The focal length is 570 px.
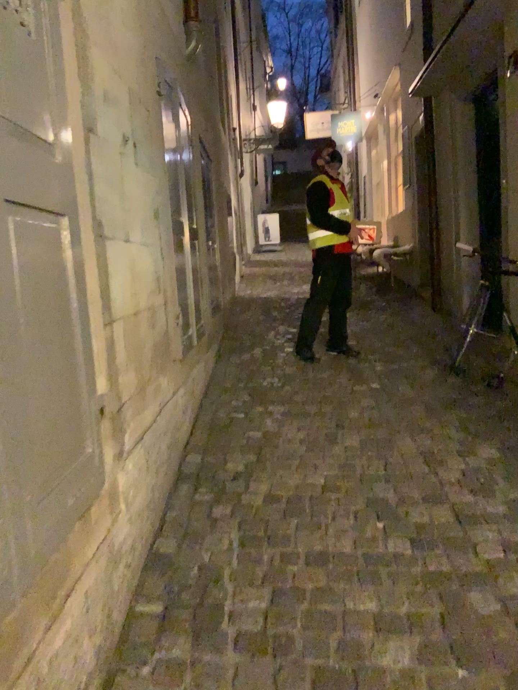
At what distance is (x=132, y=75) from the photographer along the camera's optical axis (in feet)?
7.76

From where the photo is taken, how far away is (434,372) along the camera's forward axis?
416 centimetres

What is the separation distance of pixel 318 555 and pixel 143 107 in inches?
78.5

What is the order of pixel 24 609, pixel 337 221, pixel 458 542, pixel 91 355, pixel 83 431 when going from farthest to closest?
pixel 337 221 → pixel 458 542 → pixel 91 355 → pixel 83 431 → pixel 24 609

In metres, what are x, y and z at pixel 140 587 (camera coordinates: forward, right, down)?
(1.89, -0.39, 0.83)

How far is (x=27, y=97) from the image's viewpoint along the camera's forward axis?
128 cm

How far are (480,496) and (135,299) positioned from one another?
5.45 feet

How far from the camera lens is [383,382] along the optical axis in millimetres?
4027

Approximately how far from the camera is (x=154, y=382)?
8.38ft

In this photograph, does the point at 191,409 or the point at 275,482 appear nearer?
the point at 275,482

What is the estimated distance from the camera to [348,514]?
2342mm

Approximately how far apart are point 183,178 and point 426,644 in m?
2.91

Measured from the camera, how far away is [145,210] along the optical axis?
254cm

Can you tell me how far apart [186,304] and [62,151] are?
2.07m

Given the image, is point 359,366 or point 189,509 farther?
point 359,366

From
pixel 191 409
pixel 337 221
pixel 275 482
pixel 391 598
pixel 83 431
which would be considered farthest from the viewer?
pixel 337 221

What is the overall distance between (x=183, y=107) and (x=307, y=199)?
48.7 inches

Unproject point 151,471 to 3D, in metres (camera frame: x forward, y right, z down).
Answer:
(2.18, -0.40, 0.51)

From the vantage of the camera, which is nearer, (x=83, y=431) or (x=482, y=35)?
(x=83, y=431)

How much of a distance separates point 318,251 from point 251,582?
3227 millimetres

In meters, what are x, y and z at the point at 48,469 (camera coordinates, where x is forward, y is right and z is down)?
(1.27, -0.46, 0.29)

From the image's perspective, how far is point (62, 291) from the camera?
142cm

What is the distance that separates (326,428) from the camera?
129 inches
